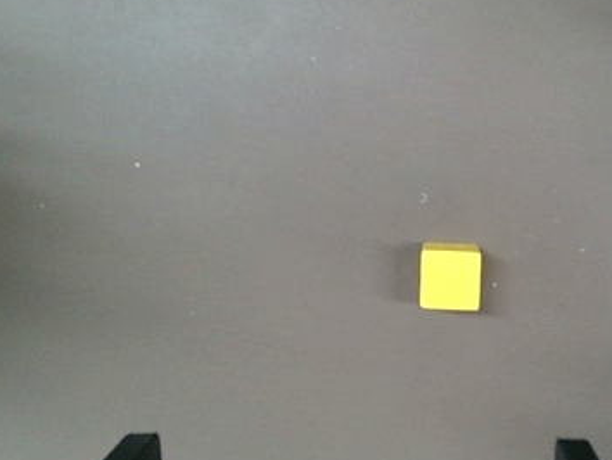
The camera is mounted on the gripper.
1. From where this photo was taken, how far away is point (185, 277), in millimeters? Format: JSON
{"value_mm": 659}
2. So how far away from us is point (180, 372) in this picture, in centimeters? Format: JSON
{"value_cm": 67.1}
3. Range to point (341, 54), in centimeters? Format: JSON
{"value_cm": 60.1}
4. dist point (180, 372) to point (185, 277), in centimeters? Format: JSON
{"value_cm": 9.3}
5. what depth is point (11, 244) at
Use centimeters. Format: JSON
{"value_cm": 69.6}
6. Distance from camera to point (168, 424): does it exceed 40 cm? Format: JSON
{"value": true}
